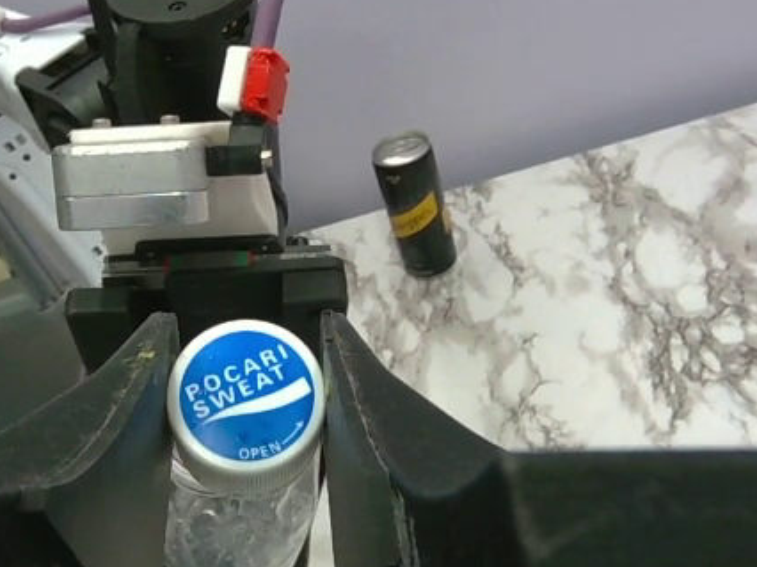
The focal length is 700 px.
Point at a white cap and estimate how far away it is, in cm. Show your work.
Position in the image: (246, 383)
Edge pixels: (246, 320), (246, 493)
Size in the image = 493 - 320 = 173 px
Real size ~ 2.8 cm
Depth = focal length * real size / size in the image = 700 * 2.8 / 173 = 11.3 cm
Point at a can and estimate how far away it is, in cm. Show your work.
Position in the image: (404, 159)
Edge pixels: (389, 211), (442, 198)
Size in the image = sqrt((442 - 389)**2 + (211 - 198)**2) = 55 px
Real size ~ 5.1 cm
Depth = focal length * real size / size in the image = 700 * 5.1 / 55 = 64.9 cm
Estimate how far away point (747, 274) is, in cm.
57.9
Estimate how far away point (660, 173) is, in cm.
70.8
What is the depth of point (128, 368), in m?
0.107
